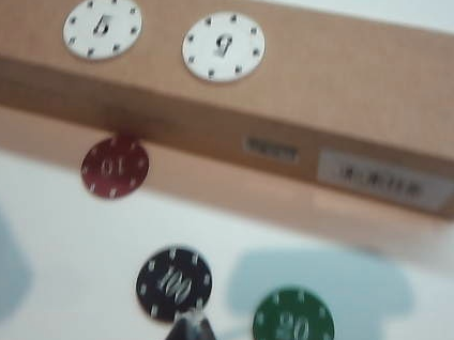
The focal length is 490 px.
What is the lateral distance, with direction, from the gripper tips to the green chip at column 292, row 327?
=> Something like 3.3 cm to the right.
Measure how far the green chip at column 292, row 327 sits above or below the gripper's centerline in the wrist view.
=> 12.0 cm down in the tool frame.
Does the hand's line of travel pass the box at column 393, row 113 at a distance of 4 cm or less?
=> no
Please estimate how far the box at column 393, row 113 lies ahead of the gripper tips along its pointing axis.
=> 11.6 cm forward.
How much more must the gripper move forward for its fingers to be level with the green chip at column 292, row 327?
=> The green chip at column 292, row 327: 8.8 cm.
